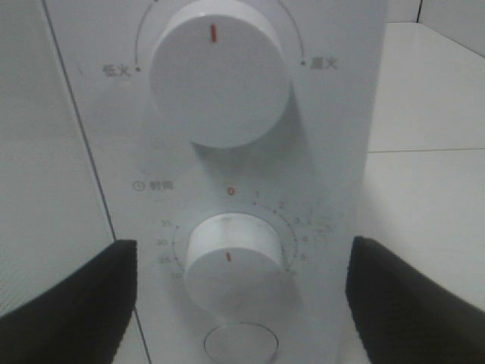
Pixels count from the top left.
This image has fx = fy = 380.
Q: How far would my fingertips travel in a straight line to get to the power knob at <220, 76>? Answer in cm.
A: 6 cm
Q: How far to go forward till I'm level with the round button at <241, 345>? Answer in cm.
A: 4 cm
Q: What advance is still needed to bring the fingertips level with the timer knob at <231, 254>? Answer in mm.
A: 8 mm
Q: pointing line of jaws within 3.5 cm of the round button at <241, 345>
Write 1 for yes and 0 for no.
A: 0
